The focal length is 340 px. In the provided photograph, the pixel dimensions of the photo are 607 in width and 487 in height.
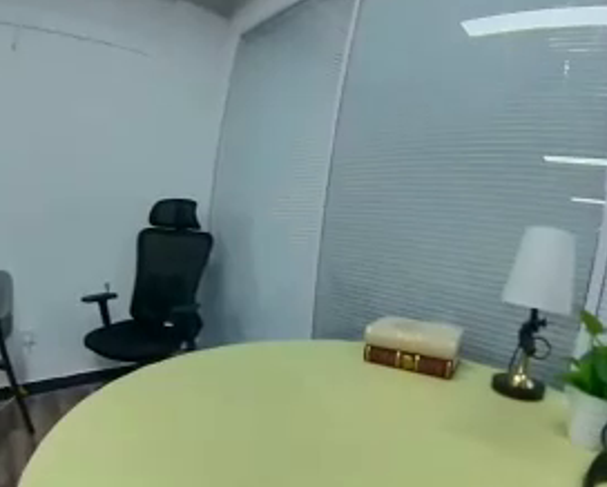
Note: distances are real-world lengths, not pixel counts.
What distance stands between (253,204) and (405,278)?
3.573 feet

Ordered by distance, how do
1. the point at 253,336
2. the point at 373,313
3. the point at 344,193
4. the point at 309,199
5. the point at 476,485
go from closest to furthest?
the point at 476,485 < the point at 373,313 < the point at 344,193 < the point at 309,199 < the point at 253,336

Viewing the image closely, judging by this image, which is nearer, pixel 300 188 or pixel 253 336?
pixel 300 188

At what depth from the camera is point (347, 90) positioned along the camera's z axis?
1508mm

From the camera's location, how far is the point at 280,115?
73.80 inches

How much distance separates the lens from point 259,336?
6.062ft

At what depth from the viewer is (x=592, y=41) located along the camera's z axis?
0.750m

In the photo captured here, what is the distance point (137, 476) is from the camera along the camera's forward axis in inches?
12.76

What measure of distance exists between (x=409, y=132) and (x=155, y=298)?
1.680m

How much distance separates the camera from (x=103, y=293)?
1.912 meters

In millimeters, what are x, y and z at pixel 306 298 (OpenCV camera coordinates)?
(11, 249, 1567)

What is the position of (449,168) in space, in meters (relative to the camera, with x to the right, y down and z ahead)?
(0.476, -0.271, 1.081)

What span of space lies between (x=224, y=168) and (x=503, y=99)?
5.752ft

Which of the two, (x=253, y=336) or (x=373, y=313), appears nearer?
(x=373, y=313)

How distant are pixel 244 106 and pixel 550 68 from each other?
1763 millimetres

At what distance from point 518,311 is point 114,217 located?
2.274 metres

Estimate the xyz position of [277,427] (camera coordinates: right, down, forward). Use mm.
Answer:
(-49, 263, 451)

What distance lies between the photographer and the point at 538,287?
0.565 m

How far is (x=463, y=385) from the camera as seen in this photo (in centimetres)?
63.6

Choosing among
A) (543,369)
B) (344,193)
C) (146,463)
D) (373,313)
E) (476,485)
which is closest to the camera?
(476,485)

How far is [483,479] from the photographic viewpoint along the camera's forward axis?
1.011ft

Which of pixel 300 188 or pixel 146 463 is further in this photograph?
pixel 300 188

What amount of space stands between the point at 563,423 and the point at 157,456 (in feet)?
2.237
